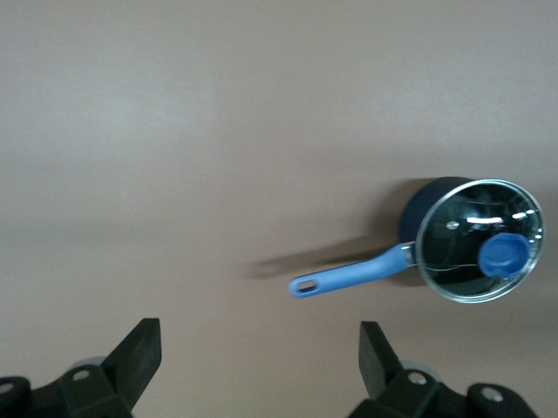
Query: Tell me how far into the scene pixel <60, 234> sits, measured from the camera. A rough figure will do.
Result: 50 cm.
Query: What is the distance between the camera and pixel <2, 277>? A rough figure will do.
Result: 51 cm.
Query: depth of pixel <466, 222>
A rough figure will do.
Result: 43 cm.
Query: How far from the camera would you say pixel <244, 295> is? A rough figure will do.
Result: 53 cm.
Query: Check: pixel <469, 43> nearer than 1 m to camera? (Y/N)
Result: Y.
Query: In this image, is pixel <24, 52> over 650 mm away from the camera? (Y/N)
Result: N.
